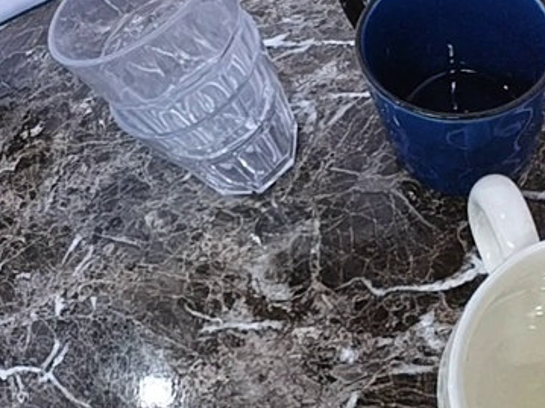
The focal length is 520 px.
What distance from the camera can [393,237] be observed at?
26.9 cm

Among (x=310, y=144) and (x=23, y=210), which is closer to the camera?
(x=310, y=144)

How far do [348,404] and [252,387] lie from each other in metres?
0.052

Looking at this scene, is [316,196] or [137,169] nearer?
[316,196]

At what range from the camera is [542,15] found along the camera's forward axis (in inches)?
7.75

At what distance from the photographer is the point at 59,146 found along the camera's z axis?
0.387 meters

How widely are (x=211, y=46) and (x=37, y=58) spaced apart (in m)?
0.326

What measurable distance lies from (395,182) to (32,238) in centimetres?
26.1

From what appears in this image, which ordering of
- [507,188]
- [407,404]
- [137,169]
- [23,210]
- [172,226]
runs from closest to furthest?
[507,188]
[407,404]
[172,226]
[137,169]
[23,210]

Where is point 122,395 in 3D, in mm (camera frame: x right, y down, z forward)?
(-89, 113, 285)

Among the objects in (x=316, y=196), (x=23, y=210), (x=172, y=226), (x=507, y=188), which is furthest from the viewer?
(x=23, y=210)

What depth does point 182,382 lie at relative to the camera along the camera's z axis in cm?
27.6

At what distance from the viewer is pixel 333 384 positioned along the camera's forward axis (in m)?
0.249

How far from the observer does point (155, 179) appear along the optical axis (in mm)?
338

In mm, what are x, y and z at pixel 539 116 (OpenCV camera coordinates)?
(116, -39, 205)

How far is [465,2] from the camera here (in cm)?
23.1

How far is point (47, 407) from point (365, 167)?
250mm

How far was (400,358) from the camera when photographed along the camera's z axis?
243 mm

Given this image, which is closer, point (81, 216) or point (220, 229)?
point (220, 229)

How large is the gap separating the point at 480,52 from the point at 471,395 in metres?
0.180

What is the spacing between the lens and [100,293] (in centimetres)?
31.9

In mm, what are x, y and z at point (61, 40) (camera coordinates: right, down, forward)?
(-93, -74, 211)

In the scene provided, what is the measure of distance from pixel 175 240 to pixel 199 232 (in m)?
0.017
